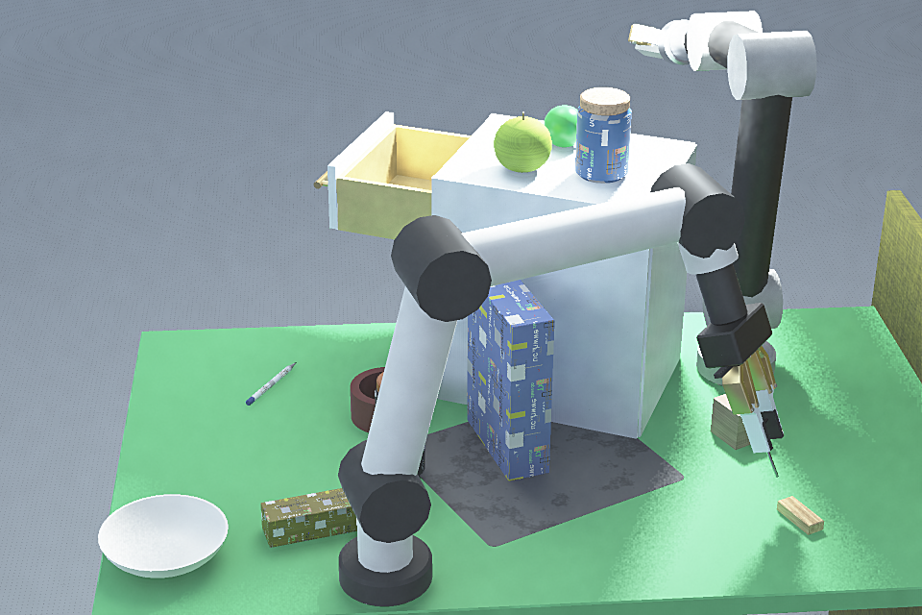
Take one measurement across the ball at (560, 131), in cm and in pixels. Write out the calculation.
True size ≈ 5.4 cm
Edges: (560, 106), (560, 146)
Size in the image = 146 − 106 = 40 px
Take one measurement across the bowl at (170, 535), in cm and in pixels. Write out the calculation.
True size ≈ 15.1 cm
Edges: (99, 542), (226, 530)
Size in the image = √((226 − 99)² + (542 − 530)²) = 128 px
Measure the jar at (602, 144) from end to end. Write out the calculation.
True size ≈ 12.2 cm
Edges: (601, 183), (605, 88)
Size in the image = √((605 − 601)² + (183 − 88)²) = 95 px
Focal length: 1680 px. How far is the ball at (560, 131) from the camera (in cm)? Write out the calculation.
Distance = focal length × true size ÷ size in the image = 1680 × 5.4 ÷ 40 = 226.8 cm
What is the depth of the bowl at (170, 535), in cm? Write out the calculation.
Distance = focal length × true size ÷ size in the image = 1680 × 15.1 ÷ 128 = 198.2 cm
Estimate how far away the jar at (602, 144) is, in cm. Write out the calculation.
Distance = focal length × true size ÷ size in the image = 1680 × 12.2 ÷ 95 = 215.7 cm
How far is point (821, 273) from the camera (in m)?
4.160
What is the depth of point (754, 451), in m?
2.083
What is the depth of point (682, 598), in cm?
196.2
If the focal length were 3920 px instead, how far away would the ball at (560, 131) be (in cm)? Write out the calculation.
Distance = focal length × true size ÷ size in the image = 3920 × 5.4 ÷ 40 = 529.2 cm
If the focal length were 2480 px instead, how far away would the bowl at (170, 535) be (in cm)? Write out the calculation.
Distance = focal length × true size ÷ size in the image = 2480 × 15.1 ÷ 128 = 292.6 cm
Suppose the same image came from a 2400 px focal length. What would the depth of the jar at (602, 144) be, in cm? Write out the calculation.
Distance = focal length × true size ÷ size in the image = 2400 × 12.2 ÷ 95 = 308.2 cm
